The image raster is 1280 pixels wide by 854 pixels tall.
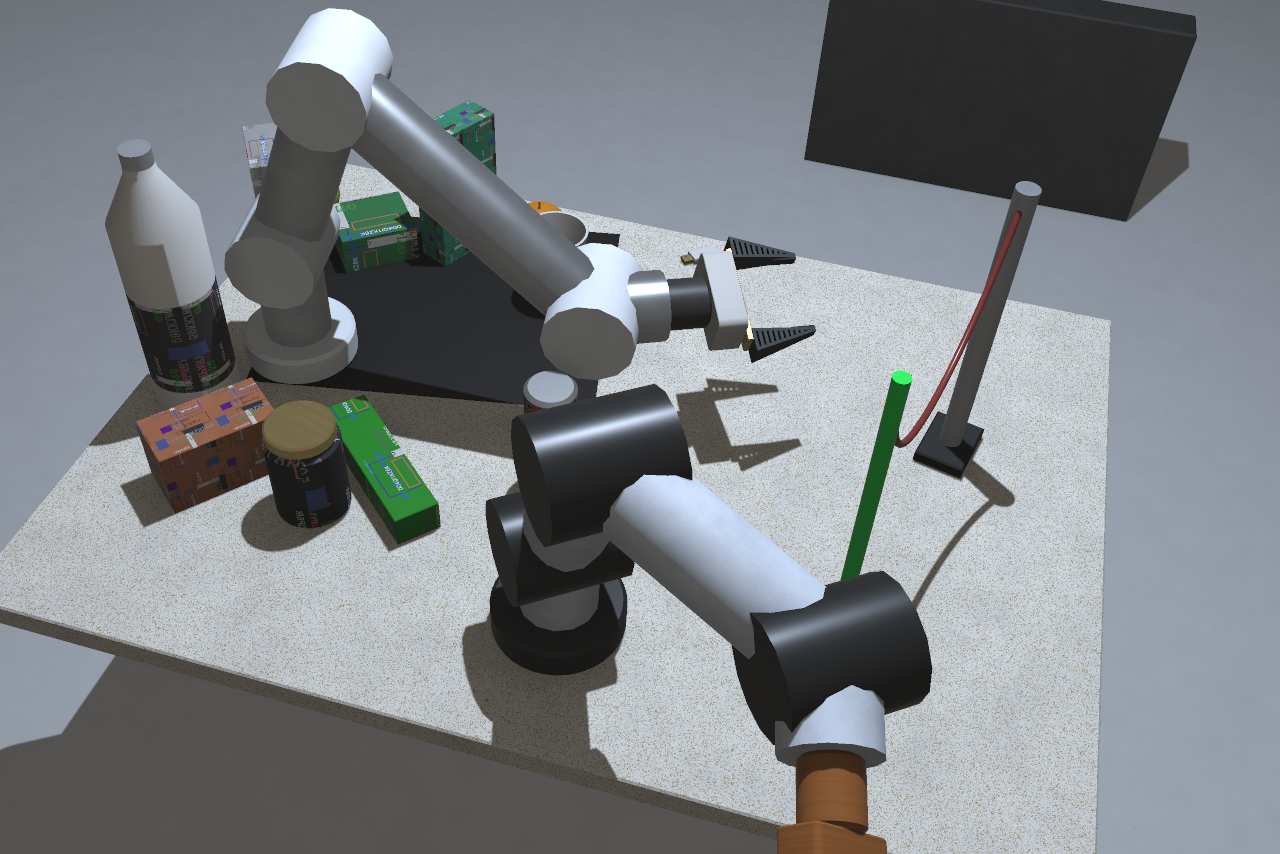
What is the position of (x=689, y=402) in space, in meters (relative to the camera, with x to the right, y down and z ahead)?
(0.055, -0.027, 1.430)

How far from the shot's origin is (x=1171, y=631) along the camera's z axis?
2.025 m

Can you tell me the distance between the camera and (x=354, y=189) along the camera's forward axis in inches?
66.29

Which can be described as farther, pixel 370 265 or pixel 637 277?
pixel 370 265

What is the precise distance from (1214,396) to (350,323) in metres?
1.713

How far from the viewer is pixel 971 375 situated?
4.279 ft

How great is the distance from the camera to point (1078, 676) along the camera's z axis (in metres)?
1.195

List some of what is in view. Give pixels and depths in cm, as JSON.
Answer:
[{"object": "box", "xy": [385, 471], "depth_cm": 128.7}]

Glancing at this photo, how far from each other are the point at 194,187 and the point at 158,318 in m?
1.588

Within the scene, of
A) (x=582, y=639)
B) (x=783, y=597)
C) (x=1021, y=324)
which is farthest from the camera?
(x=1021, y=324)

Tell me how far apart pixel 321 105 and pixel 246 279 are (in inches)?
9.51

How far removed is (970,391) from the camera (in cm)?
132.0

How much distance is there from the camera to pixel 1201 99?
10.463 feet

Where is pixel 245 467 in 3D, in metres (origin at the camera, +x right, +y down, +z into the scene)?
(-0.399, 0.041, 1.299)

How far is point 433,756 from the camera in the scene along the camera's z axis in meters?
1.811

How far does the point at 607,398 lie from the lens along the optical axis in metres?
0.922

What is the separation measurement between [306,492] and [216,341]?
0.214 m

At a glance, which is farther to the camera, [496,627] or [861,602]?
[496,627]
